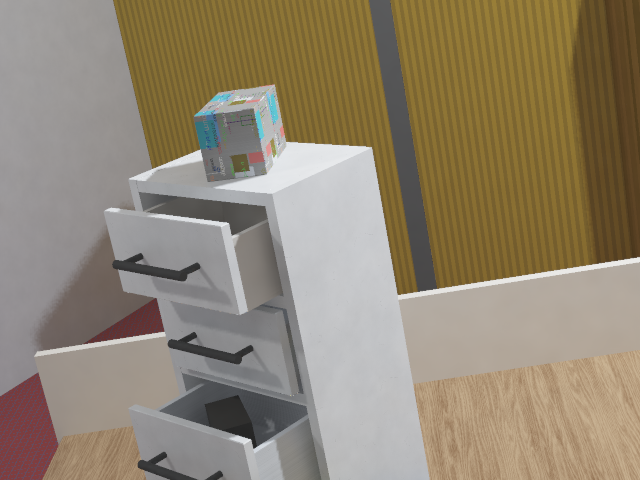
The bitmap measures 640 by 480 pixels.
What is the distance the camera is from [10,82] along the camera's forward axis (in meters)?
4.445

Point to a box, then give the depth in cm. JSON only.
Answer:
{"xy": [240, 133], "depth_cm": 141.2}

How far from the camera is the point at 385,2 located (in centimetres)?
262.8

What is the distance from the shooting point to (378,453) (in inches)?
59.51

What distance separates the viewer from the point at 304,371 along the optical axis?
141.4 cm

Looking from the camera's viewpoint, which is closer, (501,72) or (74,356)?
(74,356)

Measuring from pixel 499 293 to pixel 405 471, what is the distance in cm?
48.0

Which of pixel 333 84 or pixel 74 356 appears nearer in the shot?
pixel 74 356

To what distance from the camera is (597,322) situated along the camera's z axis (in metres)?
1.959

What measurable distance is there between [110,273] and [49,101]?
28.79 inches

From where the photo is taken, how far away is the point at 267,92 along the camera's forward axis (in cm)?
146.9

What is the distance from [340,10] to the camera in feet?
14.227

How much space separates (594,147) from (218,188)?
280.8 cm

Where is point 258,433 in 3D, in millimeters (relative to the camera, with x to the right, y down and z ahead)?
(-80, 253, 1625)

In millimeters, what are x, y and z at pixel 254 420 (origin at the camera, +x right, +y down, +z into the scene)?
(-87, 240, 1649)

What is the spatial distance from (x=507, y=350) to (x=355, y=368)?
0.575m

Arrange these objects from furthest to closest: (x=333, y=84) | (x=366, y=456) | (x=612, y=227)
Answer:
(x=333, y=84), (x=612, y=227), (x=366, y=456)

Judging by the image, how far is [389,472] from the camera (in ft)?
5.020
